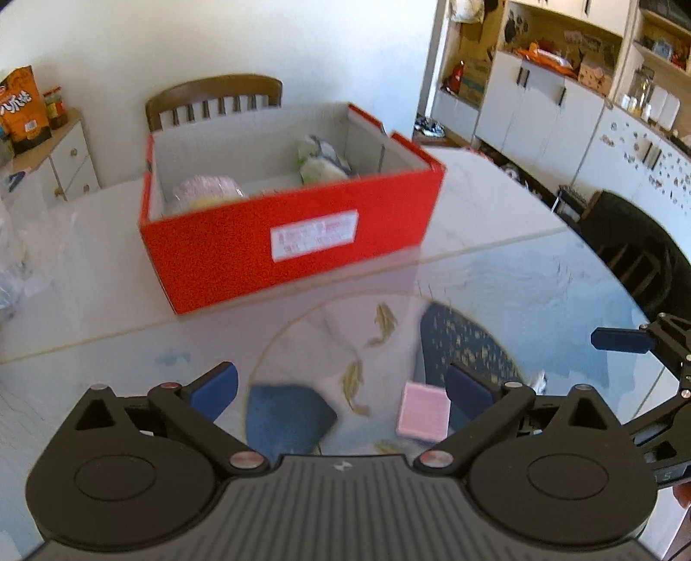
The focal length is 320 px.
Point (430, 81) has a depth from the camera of 98.9 inches.
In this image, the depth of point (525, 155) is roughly 76.2 inches.
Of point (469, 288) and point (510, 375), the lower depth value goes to point (510, 375).
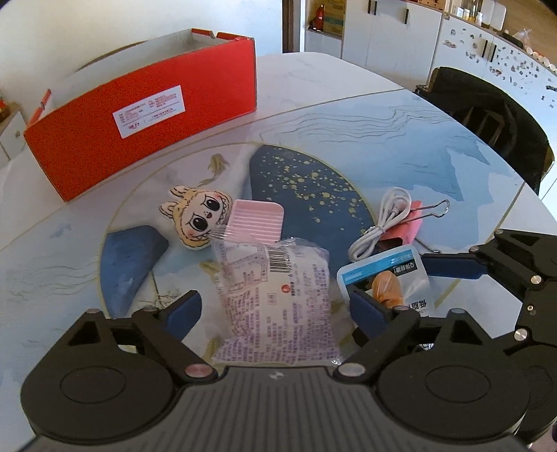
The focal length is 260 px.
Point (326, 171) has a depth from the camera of 10.1 inches.
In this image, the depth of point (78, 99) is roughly 6.8 inches.
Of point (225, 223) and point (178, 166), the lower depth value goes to point (225, 223).
